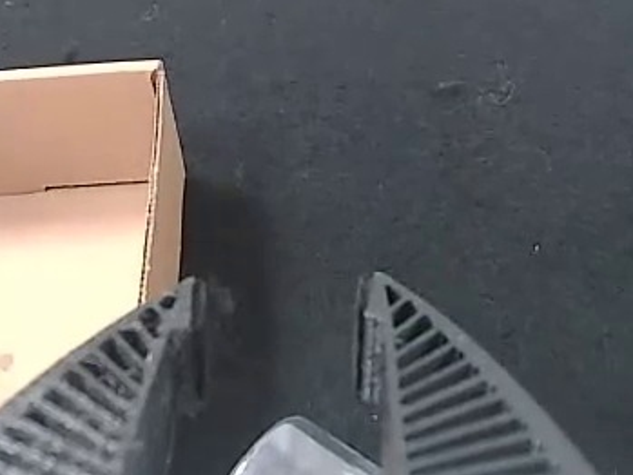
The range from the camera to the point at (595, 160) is 0.285m.
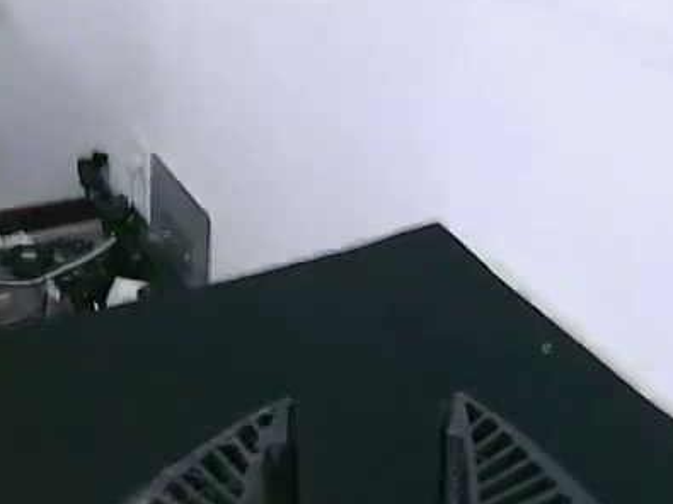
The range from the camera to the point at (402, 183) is 0.716m.
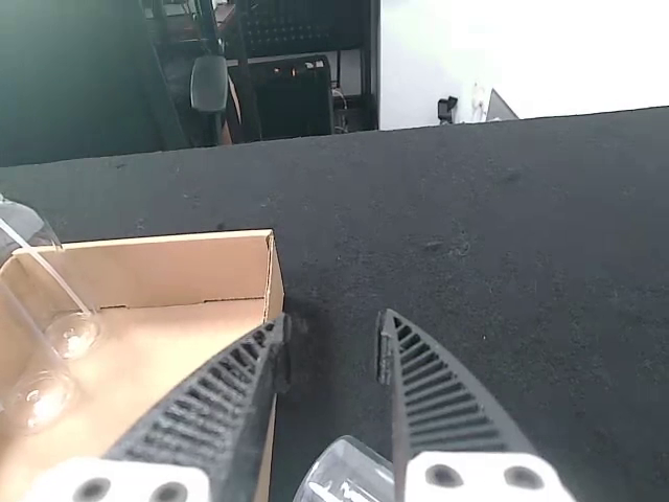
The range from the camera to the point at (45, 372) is 0.256m.
